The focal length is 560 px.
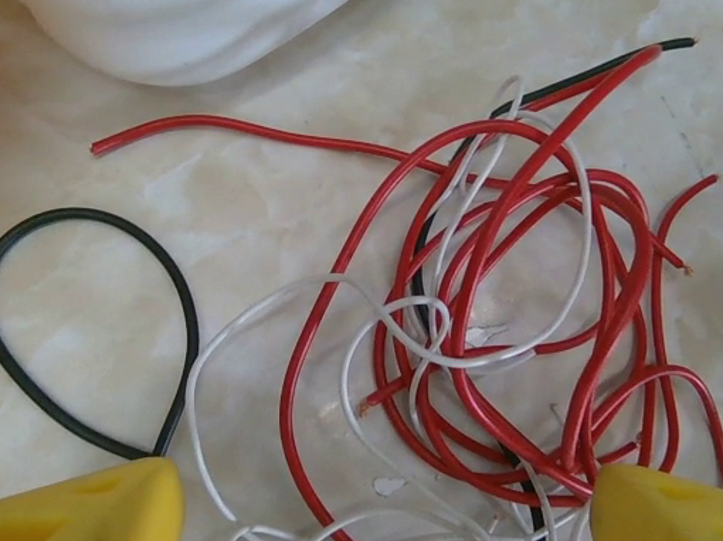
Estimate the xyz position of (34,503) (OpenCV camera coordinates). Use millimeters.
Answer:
(-44, 32, 76)

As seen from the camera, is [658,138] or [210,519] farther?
[658,138]

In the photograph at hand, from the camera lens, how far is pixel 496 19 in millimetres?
209

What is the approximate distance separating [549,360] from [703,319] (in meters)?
0.063

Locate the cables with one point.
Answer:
(506, 326)

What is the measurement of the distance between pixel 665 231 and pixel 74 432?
0.642ft

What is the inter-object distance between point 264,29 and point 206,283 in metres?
0.074

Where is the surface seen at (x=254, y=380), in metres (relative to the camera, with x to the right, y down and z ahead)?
(-0.030, 0.031, 0.156)

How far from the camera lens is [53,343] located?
0.150 meters

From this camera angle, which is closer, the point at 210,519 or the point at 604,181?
the point at 210,519

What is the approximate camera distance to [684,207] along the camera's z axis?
20.1 cm

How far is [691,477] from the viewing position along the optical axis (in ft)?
0.562

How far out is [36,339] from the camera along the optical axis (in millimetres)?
150

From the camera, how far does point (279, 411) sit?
147 mm

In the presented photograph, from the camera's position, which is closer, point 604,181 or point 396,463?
point 396,463

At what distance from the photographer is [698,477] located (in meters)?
0.172

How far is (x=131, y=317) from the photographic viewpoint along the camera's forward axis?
0.156m

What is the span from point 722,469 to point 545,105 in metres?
0.136
